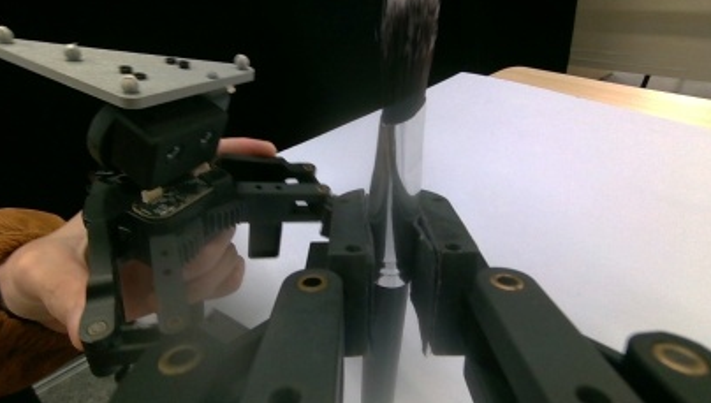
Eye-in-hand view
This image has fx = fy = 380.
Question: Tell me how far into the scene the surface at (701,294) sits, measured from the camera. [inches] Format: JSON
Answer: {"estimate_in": 8.5}

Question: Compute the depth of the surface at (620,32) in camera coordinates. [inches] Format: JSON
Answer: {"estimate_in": 52.5}

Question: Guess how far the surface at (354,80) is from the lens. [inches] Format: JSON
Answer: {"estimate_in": 33.8}

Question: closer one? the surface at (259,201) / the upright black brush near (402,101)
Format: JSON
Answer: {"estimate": "upright black brush near (402,101)"}

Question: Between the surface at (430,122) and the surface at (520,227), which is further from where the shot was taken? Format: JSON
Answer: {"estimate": "surface at (430,122)"}

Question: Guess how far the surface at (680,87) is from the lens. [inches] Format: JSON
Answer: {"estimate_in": 63.3}

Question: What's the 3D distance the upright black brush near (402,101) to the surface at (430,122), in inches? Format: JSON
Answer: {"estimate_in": 16.1}

